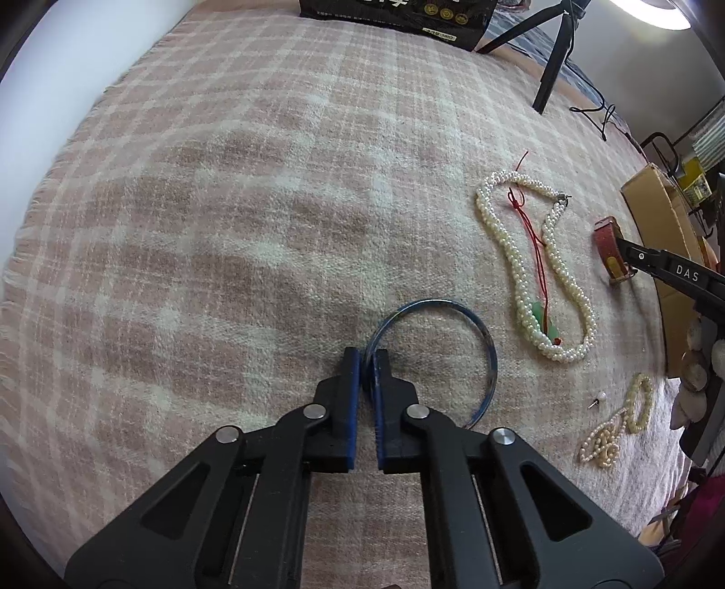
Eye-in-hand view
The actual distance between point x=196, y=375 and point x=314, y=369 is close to 5 centimeters.
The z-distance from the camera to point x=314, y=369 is 11 centimeters.
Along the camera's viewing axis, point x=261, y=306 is 12 centimeters out.
